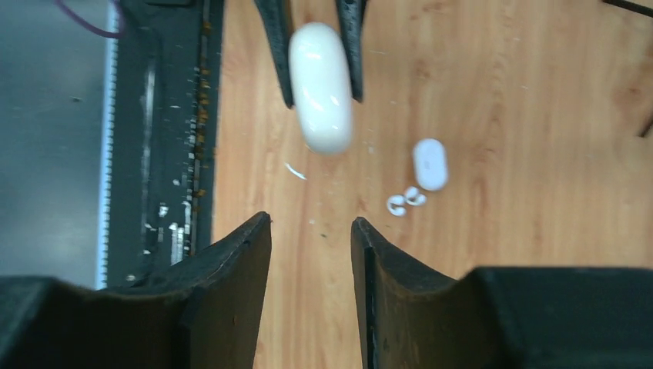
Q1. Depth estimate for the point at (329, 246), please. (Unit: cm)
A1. About 45.3 cm

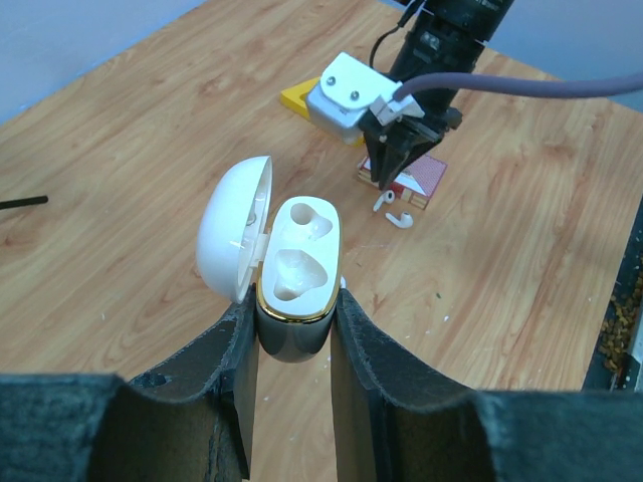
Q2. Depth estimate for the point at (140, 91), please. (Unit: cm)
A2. About 57.6 cm

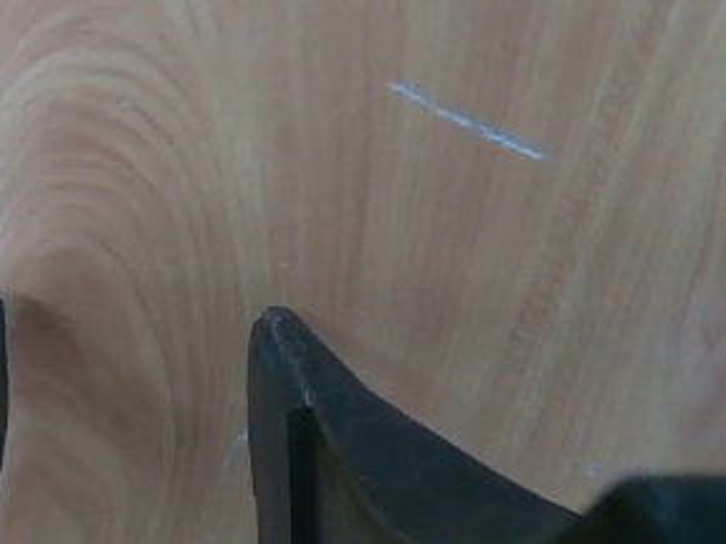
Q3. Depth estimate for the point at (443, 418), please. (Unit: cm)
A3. About 15.9 cm

